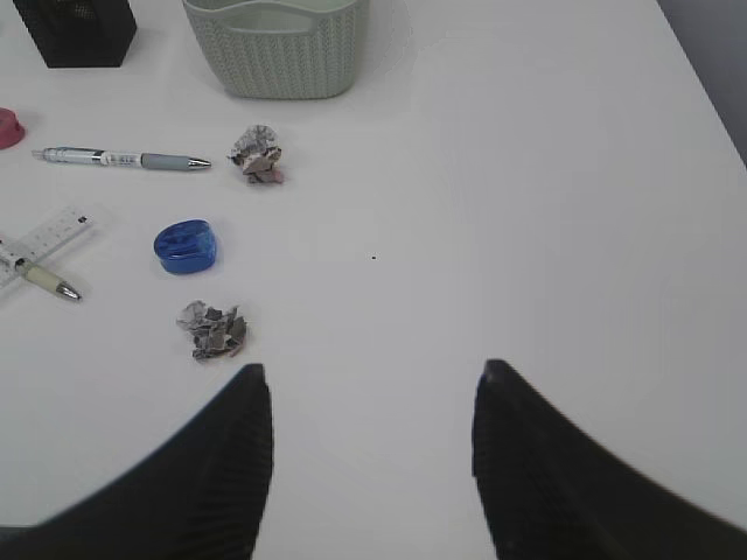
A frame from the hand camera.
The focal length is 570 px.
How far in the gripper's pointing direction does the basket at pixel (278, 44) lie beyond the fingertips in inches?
15.7
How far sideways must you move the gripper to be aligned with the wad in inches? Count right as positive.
-3.8
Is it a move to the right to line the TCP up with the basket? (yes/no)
no
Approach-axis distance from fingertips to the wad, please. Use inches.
8.3
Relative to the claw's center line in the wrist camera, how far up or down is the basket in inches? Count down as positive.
-1.5
